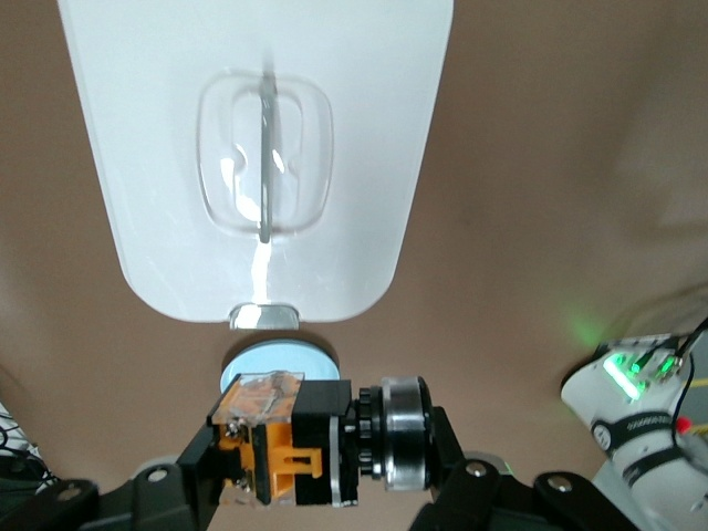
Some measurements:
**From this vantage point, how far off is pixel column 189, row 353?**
63.9 cm

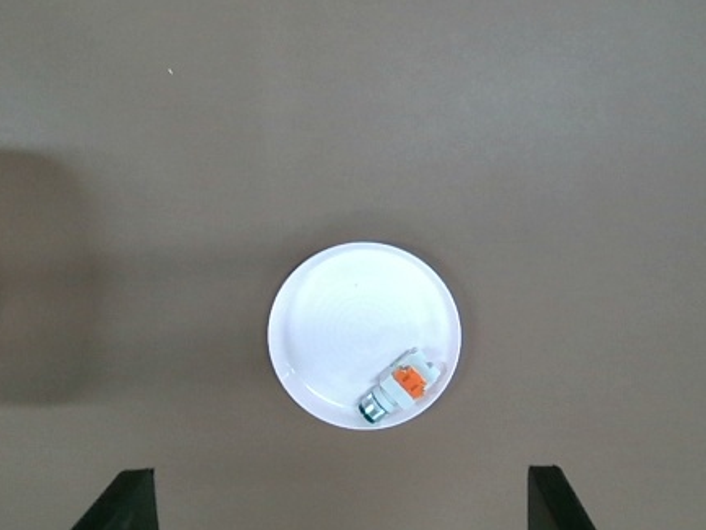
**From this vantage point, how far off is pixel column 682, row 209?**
58.4 cm

